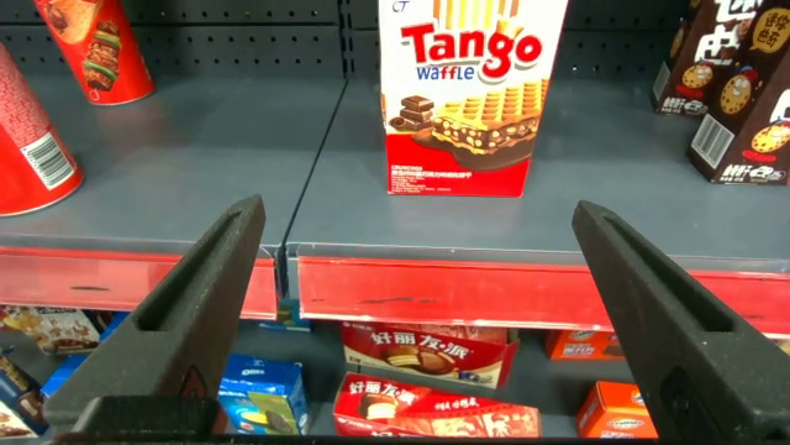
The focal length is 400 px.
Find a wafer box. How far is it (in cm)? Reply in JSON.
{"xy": [469, 92], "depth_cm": 24.9}
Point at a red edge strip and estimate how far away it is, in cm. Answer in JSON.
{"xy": [495, 278], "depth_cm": 24.9}
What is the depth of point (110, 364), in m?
0.07
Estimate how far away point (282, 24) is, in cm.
46.9
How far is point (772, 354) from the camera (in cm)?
7.1
